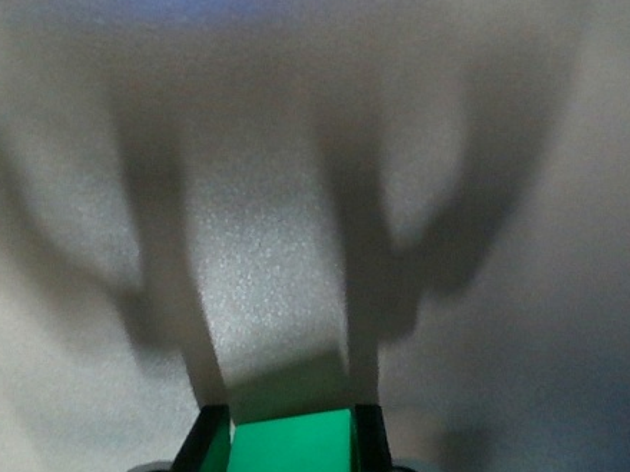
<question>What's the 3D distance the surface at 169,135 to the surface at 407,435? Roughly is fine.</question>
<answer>about 12 centimetres</answer>
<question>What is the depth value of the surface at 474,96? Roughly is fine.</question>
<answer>about 12 centimetres</answer>
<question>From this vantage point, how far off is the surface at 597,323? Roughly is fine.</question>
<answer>about 16 centimetres</answer>
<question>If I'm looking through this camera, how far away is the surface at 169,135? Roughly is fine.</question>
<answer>about 12 centimetres</answer>
